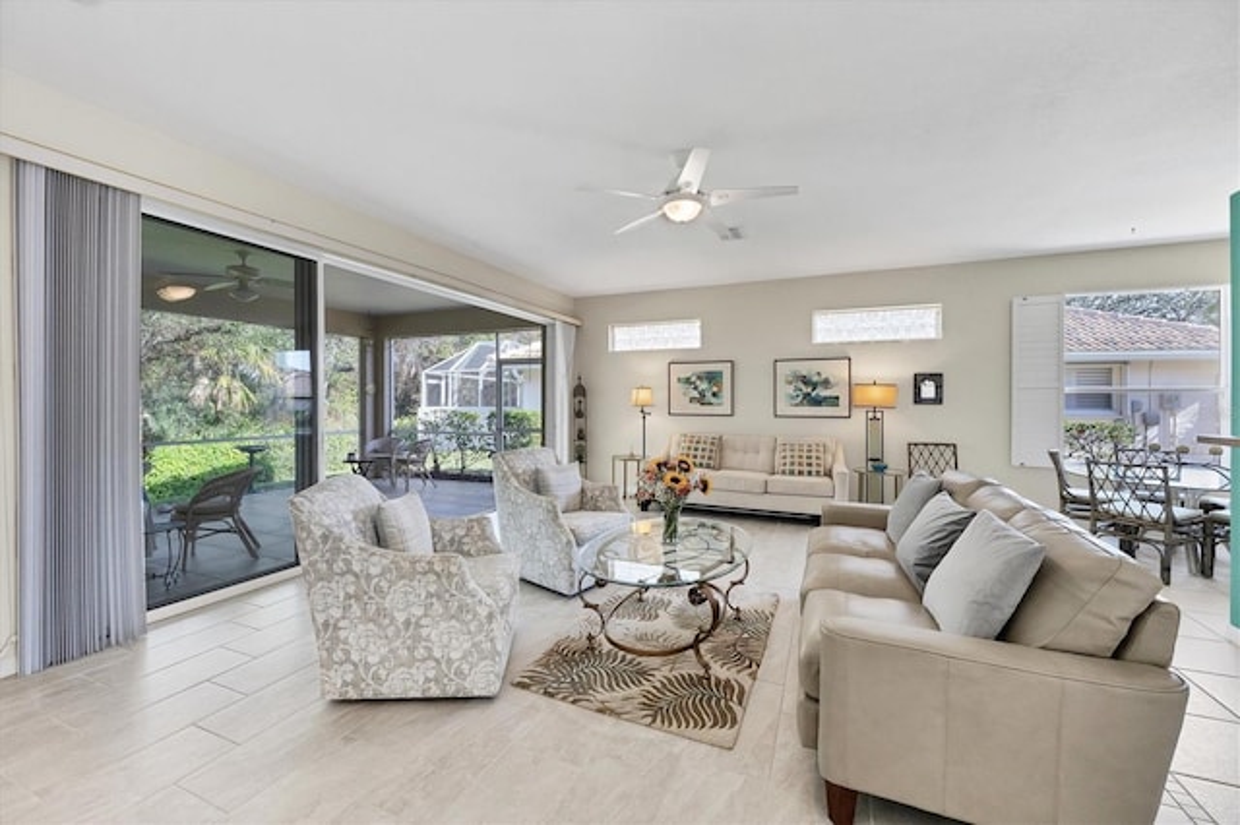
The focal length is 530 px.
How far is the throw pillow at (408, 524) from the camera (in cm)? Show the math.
Edges: (413, 492), (413, 554)
Physical size ≈ 29.9 cm
Size in the image = 554 − 492 = 62 px
Depth = focal length × physical size / size in the image = 530 × 29.9 / 62 = 255.6 cm
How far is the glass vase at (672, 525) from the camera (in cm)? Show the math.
Edges: (673, 502), (669, 543)
Physical size ≈ 24.6 cm
Size in the image = √((673 − 669)² + (543 − 502)²) = 41 px
Depth = focal length × physical size / size in the image = 530 × 24.6 / 41 = 318.0 cm
